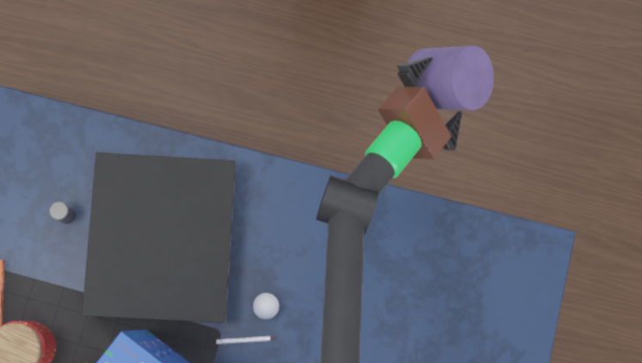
Prompt: how far away is the spot at pixel column 307, row 204 from the camera in this shot
Give it in metres. Answer in JSON.
Response: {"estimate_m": 1.50}

Prompt: How far does the camera sit from the mug at column 456, row 77 in metres? Answer in JSON.
Response: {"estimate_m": 1.16}

Prompt: What distance separates the ball at column 266, row 306 from the camera in metres? Answer in JSON.
Response: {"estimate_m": 1.43}

Prompt: I'm wondering how far the spot at pixel column 361, row 172 is from the cylinder at column 62, row 212. Give it in metres. Answer in JSON.
Response: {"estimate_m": 0.52}

